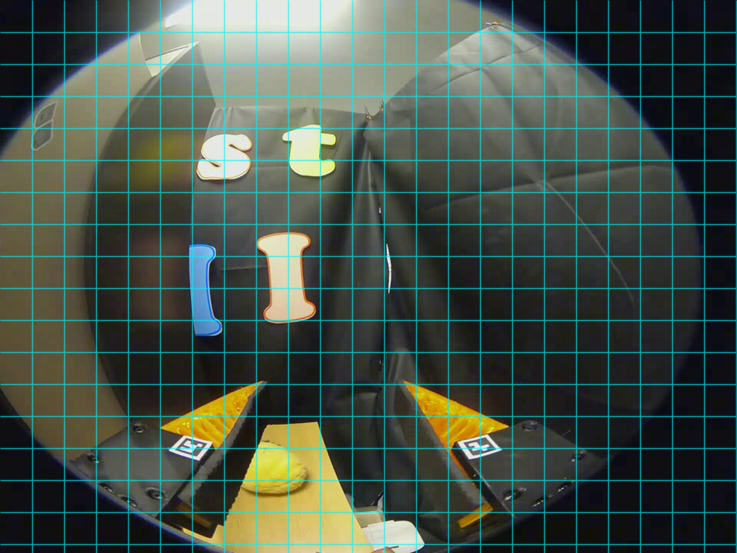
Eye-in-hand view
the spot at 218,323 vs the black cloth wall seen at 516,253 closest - The black cloth wall seen at 516,253
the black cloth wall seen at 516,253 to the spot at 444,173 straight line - 27.5 cm
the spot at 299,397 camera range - 74.9 cm
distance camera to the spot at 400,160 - 66.5 cm
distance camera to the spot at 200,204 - 61.3 cm
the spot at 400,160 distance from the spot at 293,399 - 96.2 cm
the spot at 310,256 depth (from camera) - 76.6 cm
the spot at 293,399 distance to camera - 74.0 cm
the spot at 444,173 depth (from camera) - 51.2 cm
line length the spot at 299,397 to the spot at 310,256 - 56.4 cm
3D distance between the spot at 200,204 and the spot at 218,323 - 43.2 cm
